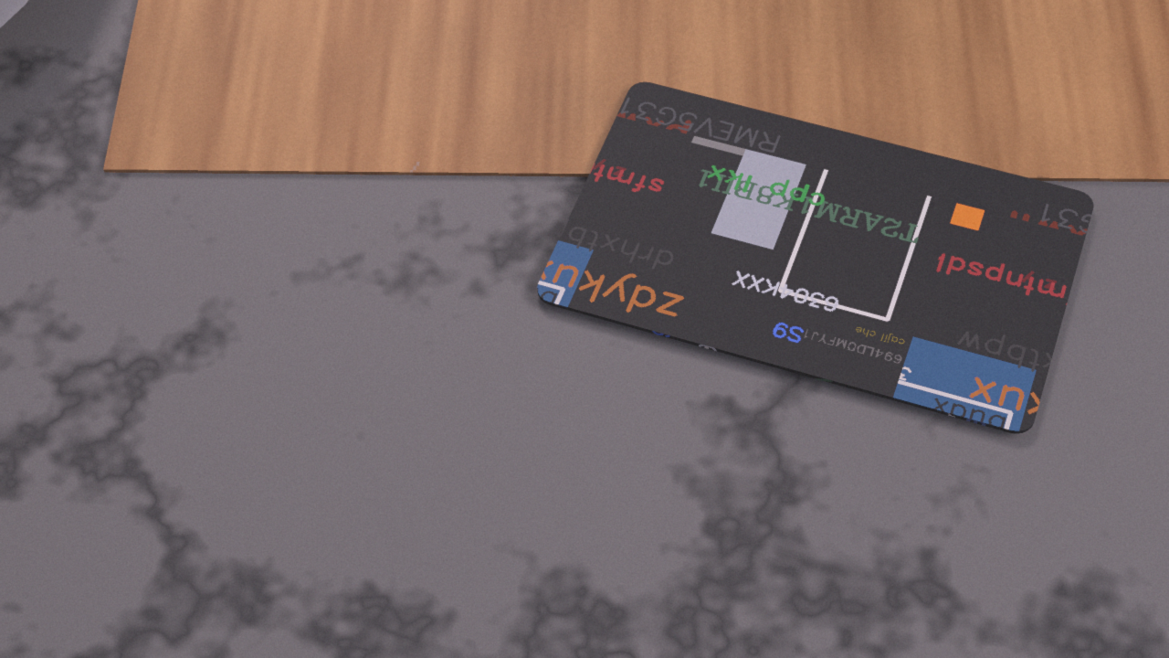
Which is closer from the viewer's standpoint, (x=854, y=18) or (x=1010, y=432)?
(x=1010, y=432)

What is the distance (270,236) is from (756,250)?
0.085m

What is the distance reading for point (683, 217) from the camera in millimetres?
371

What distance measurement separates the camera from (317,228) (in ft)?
1.223

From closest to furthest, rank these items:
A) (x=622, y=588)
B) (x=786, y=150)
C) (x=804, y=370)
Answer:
(x=622, y=588) < (x=804, y=370) < (x=786, y=150)

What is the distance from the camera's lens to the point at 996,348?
0.354m

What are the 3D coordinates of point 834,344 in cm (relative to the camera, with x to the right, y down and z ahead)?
(4.2, 0.3, 35.5)

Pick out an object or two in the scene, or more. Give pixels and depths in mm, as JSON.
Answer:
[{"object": "card", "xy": [824, 254], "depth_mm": 366}]

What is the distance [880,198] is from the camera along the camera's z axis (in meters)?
0.374

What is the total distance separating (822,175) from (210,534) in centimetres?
12.5

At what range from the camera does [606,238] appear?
36.9 cm

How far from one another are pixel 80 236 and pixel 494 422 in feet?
0.275

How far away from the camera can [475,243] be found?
370 mm

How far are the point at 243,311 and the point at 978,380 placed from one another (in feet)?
0.407

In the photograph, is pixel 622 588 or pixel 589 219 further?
pixel 589 219

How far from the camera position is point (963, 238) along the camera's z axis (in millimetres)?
368

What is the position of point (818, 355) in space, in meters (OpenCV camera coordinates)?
(0.039, 0.004, 0.353)

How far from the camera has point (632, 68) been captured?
394 mm
